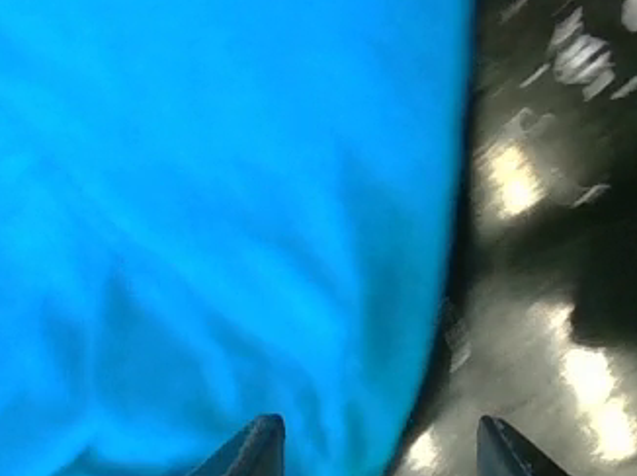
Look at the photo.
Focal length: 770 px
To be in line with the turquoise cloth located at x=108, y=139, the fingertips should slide 7.2 centimetres to the left.
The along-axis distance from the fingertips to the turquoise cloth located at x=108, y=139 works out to 8.8 centimetres.
